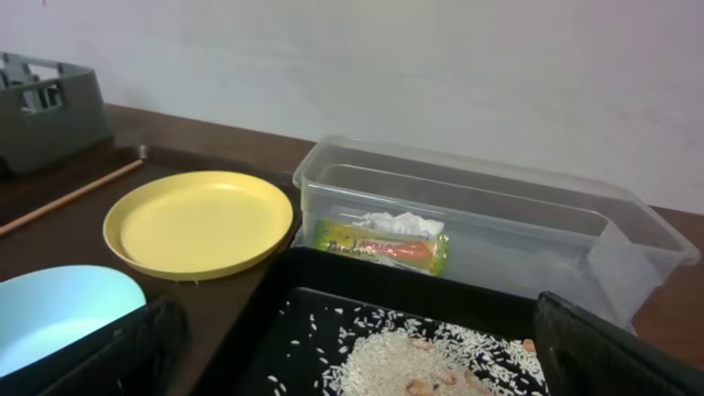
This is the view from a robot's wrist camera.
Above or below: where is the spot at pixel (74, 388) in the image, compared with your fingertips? In the image, the spot at pixel (74, 388) is below the fingertips.
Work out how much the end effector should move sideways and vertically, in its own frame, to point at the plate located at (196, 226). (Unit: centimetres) The sideways and vertical offset from the gripper's axis to the plate located at (196, 226) is 16.6 centimetres to the left and 11.7 centimetres down.
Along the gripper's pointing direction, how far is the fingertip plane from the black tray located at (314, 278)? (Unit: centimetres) 19.0 centimetres in the pointing direction.
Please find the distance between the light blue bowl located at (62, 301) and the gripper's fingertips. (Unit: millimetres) approx 270 millimetres
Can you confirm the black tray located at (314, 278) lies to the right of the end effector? no
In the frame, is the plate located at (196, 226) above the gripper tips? Yes.
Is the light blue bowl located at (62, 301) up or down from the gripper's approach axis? The gripper should go down.
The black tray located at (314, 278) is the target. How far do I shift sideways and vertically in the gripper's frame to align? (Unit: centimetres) Move 3.3 centimetres to the left and 13.0 centimetres down.
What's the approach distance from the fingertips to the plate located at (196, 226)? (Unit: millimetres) 263 millimetres in the pointing direction.
